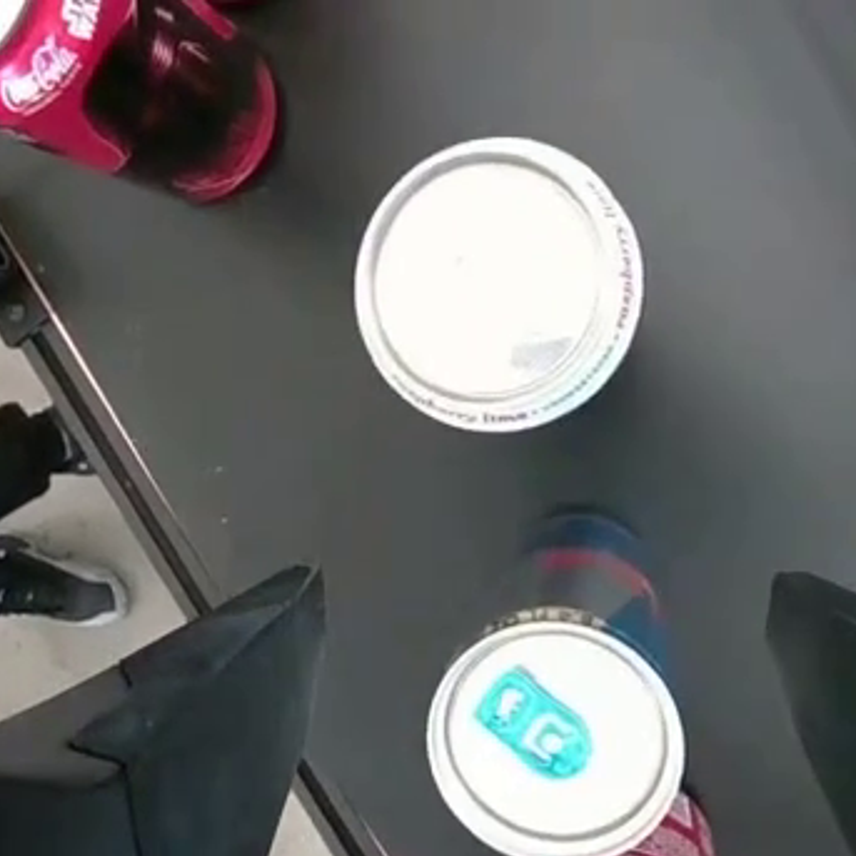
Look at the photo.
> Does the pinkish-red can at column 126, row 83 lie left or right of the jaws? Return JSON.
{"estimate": "left"}
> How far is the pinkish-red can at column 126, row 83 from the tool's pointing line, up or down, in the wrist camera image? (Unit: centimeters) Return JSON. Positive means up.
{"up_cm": 7}
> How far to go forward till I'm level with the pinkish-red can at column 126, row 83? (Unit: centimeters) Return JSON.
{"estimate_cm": 14}
